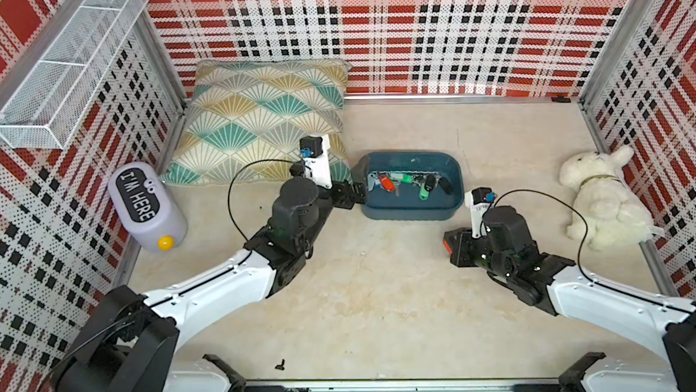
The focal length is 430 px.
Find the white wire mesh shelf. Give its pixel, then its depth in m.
(45, 106), 0.703 m
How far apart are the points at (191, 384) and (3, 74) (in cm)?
55.5
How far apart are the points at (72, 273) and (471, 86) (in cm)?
106.8
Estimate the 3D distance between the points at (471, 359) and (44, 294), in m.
0.775
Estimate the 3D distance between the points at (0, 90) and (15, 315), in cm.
35.9
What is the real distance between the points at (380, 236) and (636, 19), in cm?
80.0
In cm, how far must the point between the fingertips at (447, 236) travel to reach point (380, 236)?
15.9
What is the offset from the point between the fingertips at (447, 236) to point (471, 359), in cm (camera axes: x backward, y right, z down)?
8.7, 2.8, 21.1
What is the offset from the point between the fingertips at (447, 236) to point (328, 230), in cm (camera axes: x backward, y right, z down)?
-8.1, -25.4, 0.5
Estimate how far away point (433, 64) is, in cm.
122.0
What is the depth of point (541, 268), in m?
0.657
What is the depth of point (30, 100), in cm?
68.6
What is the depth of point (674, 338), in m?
0.442
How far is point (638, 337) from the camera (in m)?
0.506
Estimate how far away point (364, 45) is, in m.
1.162
